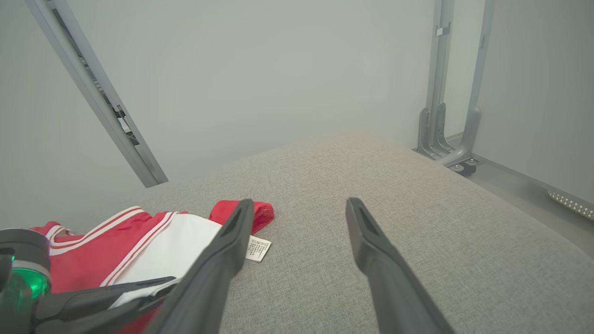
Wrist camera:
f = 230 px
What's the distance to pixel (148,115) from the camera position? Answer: About 64.8 centimeters from the camera.
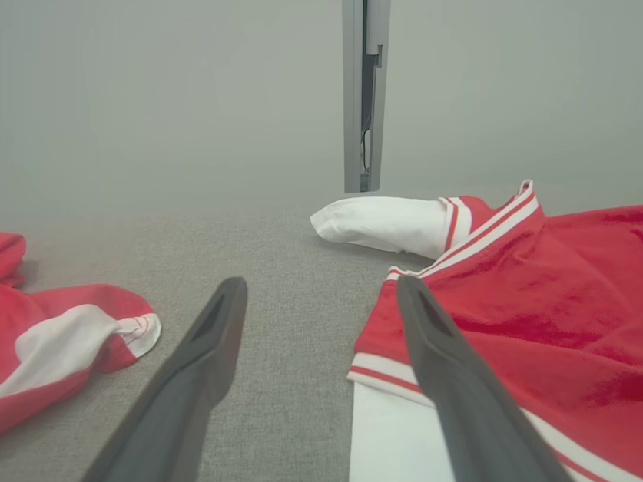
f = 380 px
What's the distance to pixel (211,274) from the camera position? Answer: About 30.3 centimeters from the camera.
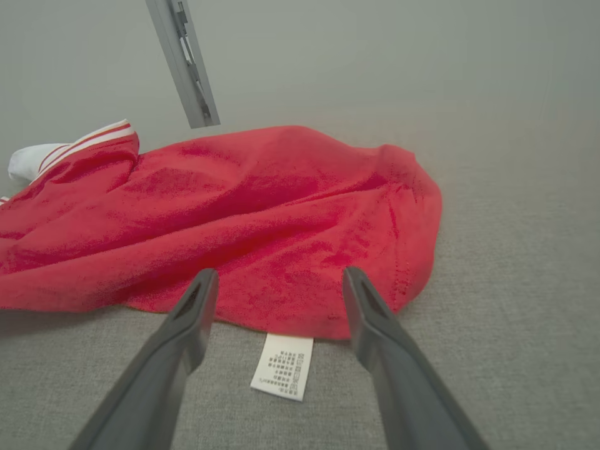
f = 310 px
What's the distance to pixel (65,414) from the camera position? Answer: About 13.9 centimeters from the camera.
